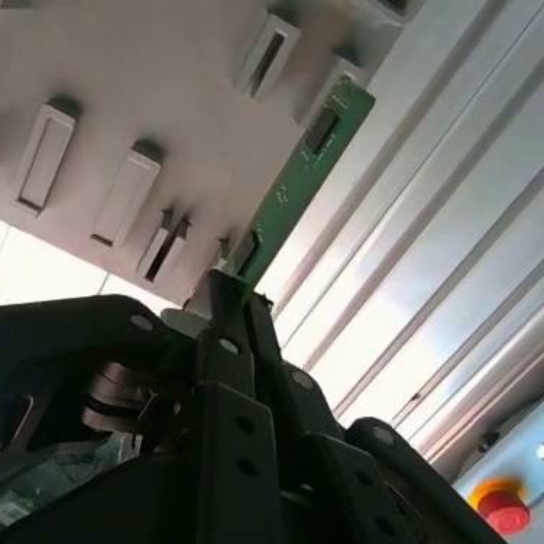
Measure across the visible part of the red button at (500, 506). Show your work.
Real size: about 3.0 cm
Opposite edges: (487, 493), (523, 529)
Size in the image = sqrt((523 - 487)^2 + (529 - 493)^2) = 51 px
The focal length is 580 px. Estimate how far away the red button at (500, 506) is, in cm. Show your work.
Distance from the camera = focal length * real size / size in the image = 580 * 3.0 / 51 = 34.1 cm
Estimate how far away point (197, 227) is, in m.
0.321
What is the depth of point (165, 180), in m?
0.308
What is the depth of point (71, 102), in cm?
28.9
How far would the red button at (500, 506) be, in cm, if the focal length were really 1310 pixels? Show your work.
Distance from the camera = focal length * real size / size in the image = 1310 * 3.0 / 51 = 77.1 cm
